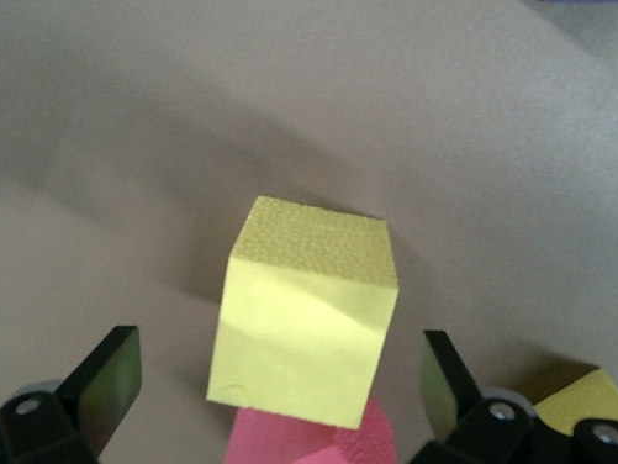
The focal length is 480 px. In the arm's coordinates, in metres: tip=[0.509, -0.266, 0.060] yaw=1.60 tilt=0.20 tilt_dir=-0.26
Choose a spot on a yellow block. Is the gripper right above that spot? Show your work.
Yellow block: pixel (311, 279)
Where the gripper would land: (283, 340)
Gap right in the picture: about 0.010 m
Gap up in the picture: about 0.024 m
Picture right, in the arm's axes = (cos(yaw), sin(yaw)) = (cos(1.60), sin(1.60)) = (-0.029, 1.000)
Picture up, in the arm's axes = (-sin(yaw), cos(yaw)) = (-1.000, -0.029)
Move = gap right * picture right + gap up * picture up = 0.010 * (-0.029, 1.000) + 0.024 * (-1.000, -0.029) = (-0.024, 0.009) m
Goal = tip + move = (0.509, -0.266) + (-0.024, 0.009) = (0.485, -0.257) m
Distance to move = sqrt((-0.024)^2 + 0.009^2) = 0.026 m
Lined up (within 0.02 m)? 0.026 >= 0.02, so no
